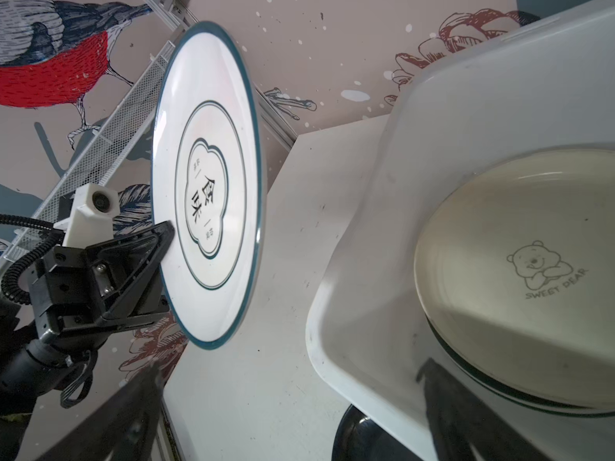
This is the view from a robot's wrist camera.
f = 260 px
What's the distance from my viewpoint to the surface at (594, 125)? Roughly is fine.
10 inches

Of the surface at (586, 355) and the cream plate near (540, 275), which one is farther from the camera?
The cream plate near (540, 275)

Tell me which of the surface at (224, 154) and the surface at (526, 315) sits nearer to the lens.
The surface at (224, 154)

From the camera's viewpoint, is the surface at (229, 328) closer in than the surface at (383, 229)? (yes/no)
Yes

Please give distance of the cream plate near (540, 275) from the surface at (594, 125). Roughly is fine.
6 inches

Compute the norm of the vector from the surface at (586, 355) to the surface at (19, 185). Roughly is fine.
31 inches

